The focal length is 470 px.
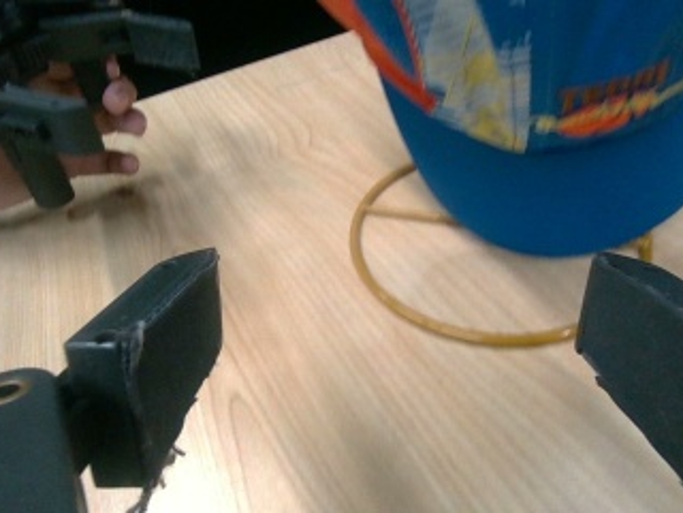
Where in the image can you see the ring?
[457, 311]

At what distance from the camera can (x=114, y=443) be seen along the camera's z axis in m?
0.069

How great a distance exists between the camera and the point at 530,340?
20.3 centimetres

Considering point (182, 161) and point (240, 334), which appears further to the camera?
point (182, 161)

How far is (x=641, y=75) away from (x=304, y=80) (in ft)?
1.139

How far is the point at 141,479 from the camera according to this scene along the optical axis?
7.1cm

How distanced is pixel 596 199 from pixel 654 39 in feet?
0.276

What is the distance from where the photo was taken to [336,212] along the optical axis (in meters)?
0.292

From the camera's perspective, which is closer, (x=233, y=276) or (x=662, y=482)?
(x=662, y=482)

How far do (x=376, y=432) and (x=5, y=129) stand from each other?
0.203 m

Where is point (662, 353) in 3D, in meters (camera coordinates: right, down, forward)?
(0.052, 0.016, 0.073)

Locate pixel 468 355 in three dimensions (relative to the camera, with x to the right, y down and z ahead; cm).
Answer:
(5.7, 4.4, 20.5)

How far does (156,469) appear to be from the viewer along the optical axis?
7.2 centimetres

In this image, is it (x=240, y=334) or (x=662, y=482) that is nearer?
(x=662, y=482)

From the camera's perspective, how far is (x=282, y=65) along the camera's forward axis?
1.585 ft

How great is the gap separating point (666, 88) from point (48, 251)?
1.123 feet

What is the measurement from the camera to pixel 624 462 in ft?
0.539

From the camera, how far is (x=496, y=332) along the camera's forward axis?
20.8cm

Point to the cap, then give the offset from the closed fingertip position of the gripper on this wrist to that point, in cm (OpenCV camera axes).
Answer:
(562, 105), offset (6.4, -5.8, 4.5)
